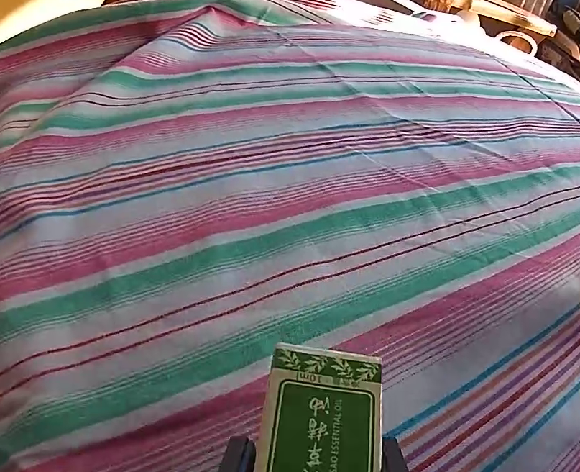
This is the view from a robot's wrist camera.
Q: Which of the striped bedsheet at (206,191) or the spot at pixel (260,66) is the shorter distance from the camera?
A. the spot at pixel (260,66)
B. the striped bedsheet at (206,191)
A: B.
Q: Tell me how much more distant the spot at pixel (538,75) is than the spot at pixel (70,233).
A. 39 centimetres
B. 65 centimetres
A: A.
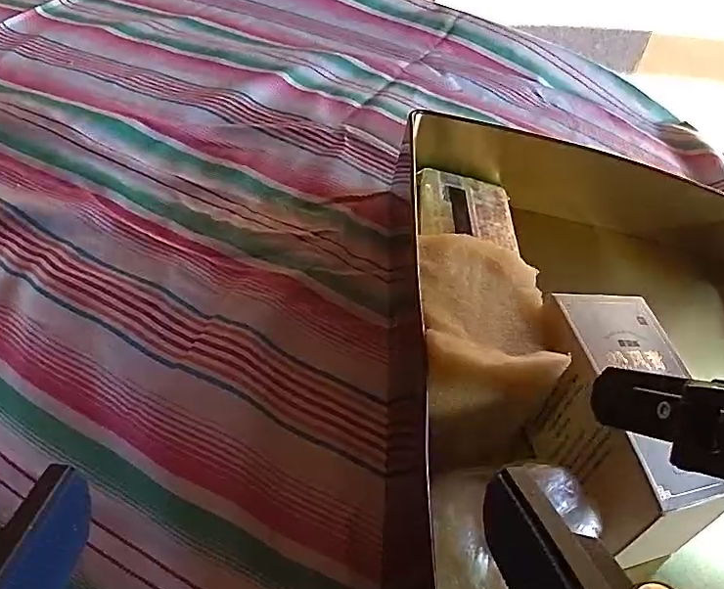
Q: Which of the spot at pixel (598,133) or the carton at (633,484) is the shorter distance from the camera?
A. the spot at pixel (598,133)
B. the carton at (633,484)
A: B.
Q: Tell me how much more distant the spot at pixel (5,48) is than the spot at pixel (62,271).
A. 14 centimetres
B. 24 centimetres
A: A.
